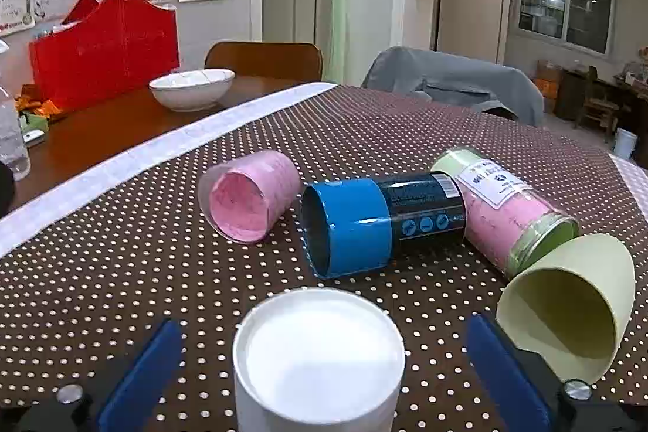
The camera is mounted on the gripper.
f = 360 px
Would pushing the pink-labelled jar toward the white paper cup at (319, 405) send it rightward in this image?
[1] no
[2] yes

1

A puck slides from the pink-labelled jar horizontally toward the left border of the image. Will it go over the image's central vertical line?
[1] no
[2] yes

2

If x runs from the photo's left edge rightward, is the white paper cup at (319, 405)'s x minus the pale green cup at (571, 309)'s x positive?
[1] no
[2] yes

1

Which direction should the pale green cup at (571, 309) be pushed, away from the camera or toward the camera, so it ends up the same distance from the lens as the white paper cup at (319, 405)?
[1] toward the camera
[2] away from the camera

1

Rejecting the object shown lower in the frame, which of the pink-labelled jar or the white paper cup at (319, 405) would be chosen?
[1] the white paper cup
[2] the pink-labelled jar

2

If the lens is focused on the white paper cup at (319, 405), should I tell the photographer to turn the focus farther or nearer to sharpen the pink-labelled jar?
[1] nearer
[2] farther

2

